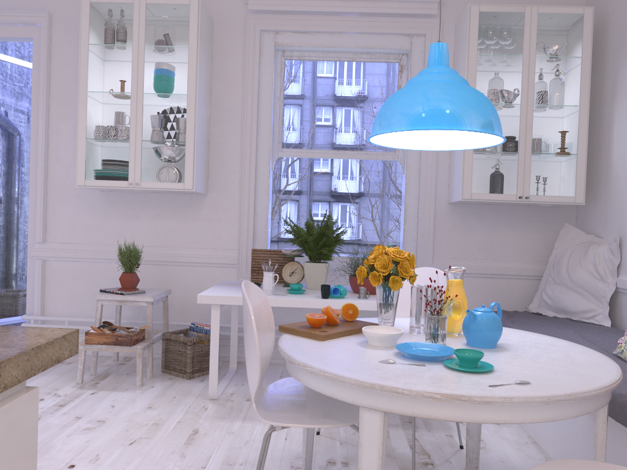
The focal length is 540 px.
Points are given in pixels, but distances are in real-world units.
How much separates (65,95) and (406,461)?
11.5 feet

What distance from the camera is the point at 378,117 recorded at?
2232 millimetres

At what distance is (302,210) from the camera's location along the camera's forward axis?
7.41 metres

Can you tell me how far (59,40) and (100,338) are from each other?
2.33 metres

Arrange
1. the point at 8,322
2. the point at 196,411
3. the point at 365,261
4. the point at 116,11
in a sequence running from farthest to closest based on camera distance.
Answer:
the point at 8,322 → the point at 116,11 → the point at 196,411 → the point at 365,261

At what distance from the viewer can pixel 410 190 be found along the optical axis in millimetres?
4070

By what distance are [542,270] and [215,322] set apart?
2.42 metres

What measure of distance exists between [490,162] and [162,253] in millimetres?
2442

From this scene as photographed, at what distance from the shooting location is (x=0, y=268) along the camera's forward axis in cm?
489

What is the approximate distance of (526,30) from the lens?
359 centimetres

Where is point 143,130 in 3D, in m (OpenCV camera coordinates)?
(-1.15, -0.71, 3.69)

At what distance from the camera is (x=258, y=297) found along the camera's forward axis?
6.48 ft

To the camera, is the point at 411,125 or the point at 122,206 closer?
the point at 411,125

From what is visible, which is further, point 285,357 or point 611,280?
point 611,280

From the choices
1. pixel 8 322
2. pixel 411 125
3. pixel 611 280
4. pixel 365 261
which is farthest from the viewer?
pixel 8 322

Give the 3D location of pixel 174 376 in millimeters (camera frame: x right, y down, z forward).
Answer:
(-917, 937, 3590)

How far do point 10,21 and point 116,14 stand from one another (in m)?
1.04

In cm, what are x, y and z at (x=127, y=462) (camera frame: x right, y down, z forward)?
(-79, 97, 231)

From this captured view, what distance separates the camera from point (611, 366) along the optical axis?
1.71m

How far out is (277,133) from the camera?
165 inches

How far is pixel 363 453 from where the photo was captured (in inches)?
58.5

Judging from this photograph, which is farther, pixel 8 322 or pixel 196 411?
pixel 8 322

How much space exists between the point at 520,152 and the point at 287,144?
5.55ft
